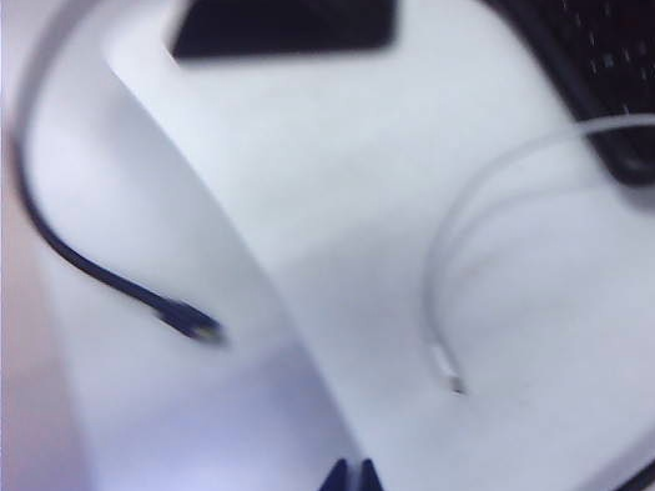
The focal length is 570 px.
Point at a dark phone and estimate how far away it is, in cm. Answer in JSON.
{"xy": [328, 15], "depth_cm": 42.4}
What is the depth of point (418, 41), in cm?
41.3
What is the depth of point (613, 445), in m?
0.248
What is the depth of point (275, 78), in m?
0.409
